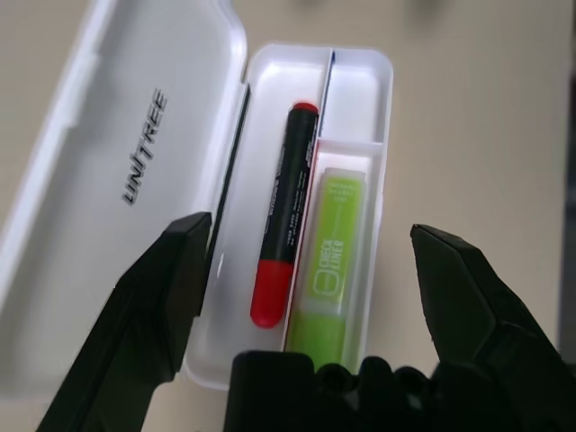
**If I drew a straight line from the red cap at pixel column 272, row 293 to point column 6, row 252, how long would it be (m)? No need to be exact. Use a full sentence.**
The actual distance between the red cap at pixel column 272, row 293 and point column 6, row 252 is close to 0.11 meters.

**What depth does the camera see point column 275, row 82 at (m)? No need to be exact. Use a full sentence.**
Relative to the camera, point column 275, row 82 sits at a depth of 0.22 meters.

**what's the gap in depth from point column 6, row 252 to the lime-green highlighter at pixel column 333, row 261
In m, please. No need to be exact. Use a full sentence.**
The distance from the camera to the lime-green highlighter at pixel column 333, row 261 exceeds that to point column 6, row 252 by 0.07 meters.

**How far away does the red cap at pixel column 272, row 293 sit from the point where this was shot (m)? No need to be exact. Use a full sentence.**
Seen from the camera, the red cap at pixel column 272, row 293 lies at a depth of 0.18 meters.

